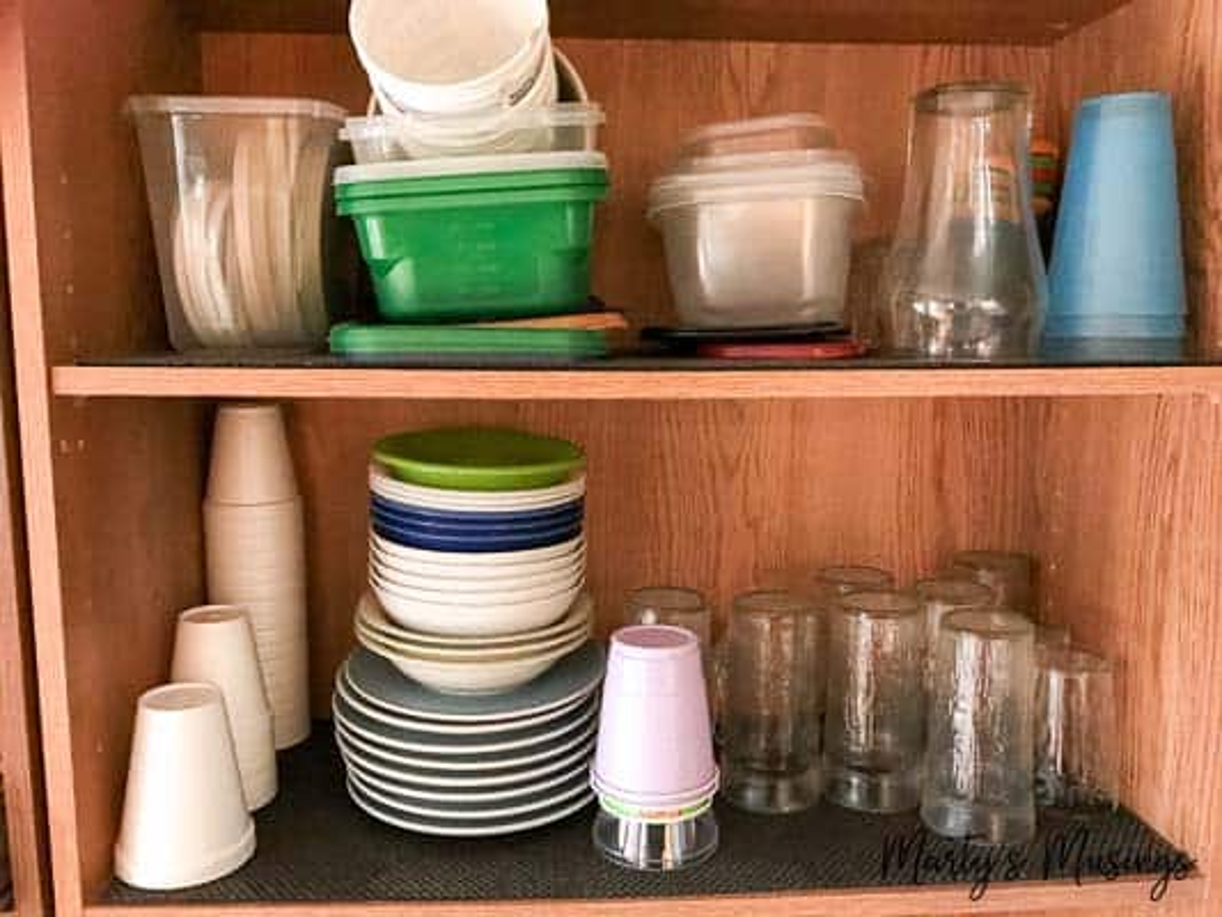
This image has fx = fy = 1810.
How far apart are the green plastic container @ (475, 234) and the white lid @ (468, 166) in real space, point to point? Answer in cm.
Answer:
4.4
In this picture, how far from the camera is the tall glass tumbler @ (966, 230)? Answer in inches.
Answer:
47.6
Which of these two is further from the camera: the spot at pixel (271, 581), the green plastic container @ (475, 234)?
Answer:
spot at pixel (271, 581)
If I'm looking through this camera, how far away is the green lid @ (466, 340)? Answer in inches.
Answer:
44.1
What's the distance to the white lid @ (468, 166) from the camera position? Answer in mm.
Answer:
1129
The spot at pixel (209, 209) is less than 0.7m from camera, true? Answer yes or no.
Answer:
No.
